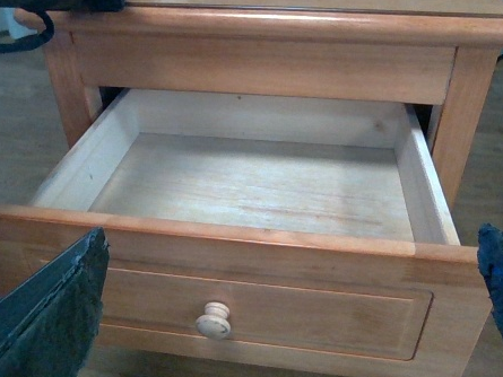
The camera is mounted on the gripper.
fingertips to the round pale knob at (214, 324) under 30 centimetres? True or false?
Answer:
true
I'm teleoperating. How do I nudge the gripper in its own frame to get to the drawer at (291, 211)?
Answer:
right by 3.6 centimetres / down by 23.3 centimetres / forward by 29.3 centimetres
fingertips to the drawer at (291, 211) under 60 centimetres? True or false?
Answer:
true
